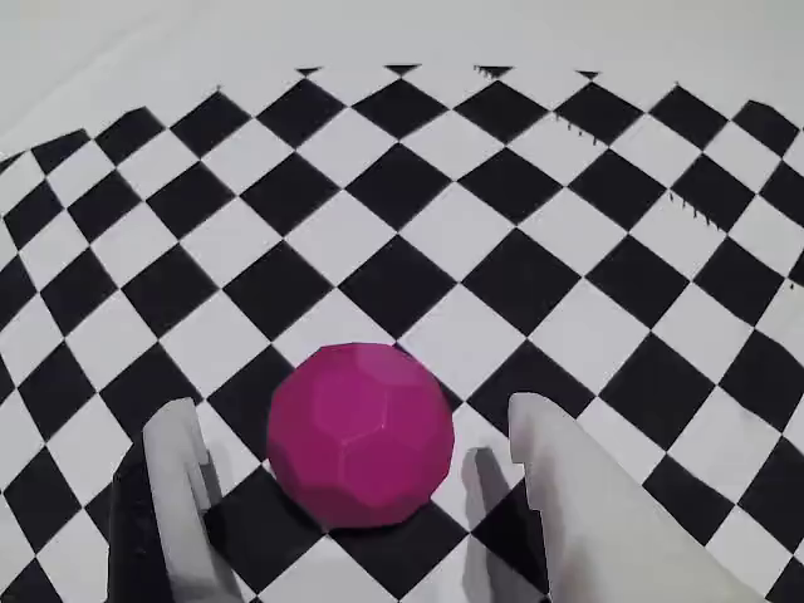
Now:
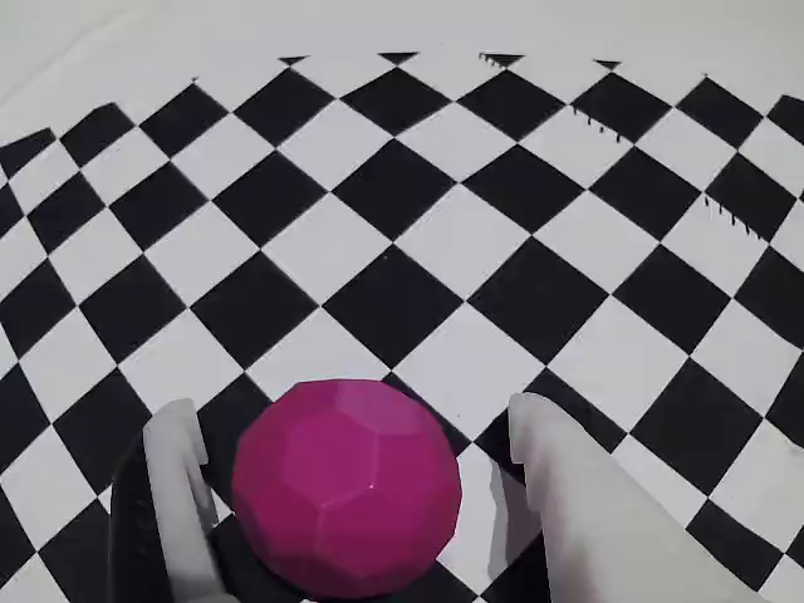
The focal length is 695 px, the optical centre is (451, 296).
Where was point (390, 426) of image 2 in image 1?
[397, 380]
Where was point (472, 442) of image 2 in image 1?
[465, 402]
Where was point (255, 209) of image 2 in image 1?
[278, 203]
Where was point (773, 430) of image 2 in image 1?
[725, 396]
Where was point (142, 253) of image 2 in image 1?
[178, 241]
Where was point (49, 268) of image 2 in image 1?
[91, 255]
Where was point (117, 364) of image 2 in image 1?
[158, 339]
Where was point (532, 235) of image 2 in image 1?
[516, 227]
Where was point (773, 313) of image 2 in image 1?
[728, 295]
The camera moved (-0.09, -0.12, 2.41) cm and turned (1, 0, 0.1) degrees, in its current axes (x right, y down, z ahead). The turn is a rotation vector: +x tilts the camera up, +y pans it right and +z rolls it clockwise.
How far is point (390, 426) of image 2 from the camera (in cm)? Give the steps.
Same point in image 1: (397, 380)
Lens distortion: small
Corrected for the turn = (397, 380) rotated by (-1, 0, -0.1) degrees = (397, 392)
Parallax in y = 392 - 426 = -34 px
Pixels from centre = 392 - 296 = 96 px
Depth = (focal length * move down - pixels from centre * move ahead) / parallax = (695 * (-0.12) - 96 * 2.41) / (-34) = (-83.4 - 231.36) / (-34) = -314.76 / (-34) = 9.3 cm
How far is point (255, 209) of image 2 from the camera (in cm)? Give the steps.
Same point in image 1: (278, 203)
Lens distortion: too large to triangulate
Depth by eye ≈ 14.6 cm
